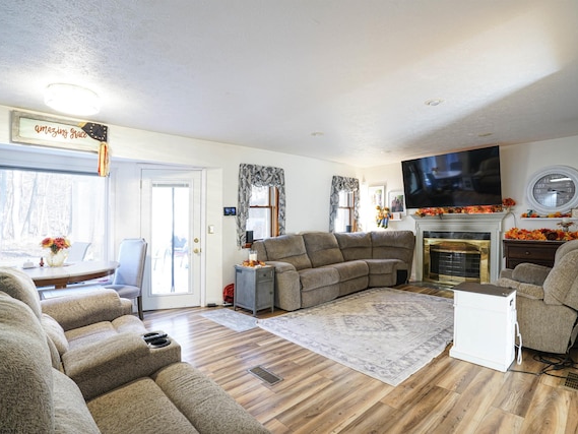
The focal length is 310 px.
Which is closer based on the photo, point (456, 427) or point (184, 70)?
point (456, 427)

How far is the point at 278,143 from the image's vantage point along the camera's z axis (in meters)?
5.14

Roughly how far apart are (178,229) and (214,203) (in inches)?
27.5

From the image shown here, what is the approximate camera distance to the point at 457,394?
2.37m

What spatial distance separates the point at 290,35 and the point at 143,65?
1.24 meters

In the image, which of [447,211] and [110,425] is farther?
[447,211]

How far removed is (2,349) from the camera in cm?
71

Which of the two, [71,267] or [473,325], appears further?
[71,267]

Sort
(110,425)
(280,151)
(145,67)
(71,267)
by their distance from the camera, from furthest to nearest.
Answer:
(280,151)
(71,267)
(145,67)
(110,425)

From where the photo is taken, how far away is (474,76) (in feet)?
8.65

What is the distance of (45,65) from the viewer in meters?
2.52

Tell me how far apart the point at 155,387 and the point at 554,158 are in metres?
6.15

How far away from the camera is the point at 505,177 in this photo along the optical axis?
5.31 meters

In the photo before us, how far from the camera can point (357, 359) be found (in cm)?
297

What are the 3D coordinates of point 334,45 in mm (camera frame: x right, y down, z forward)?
(326, -1215, 2177)

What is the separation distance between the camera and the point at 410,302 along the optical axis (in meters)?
4.84

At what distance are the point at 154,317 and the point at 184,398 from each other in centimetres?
327

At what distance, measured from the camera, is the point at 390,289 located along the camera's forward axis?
579cm

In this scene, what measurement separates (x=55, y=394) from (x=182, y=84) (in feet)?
8.38

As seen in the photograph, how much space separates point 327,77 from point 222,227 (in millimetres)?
3103

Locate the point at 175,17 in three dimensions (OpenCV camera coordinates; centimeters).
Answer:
(-69, -121, 191)

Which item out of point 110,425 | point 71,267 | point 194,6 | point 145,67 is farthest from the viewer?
point 71,267

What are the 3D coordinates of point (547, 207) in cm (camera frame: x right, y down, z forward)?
(416, -15, 483)
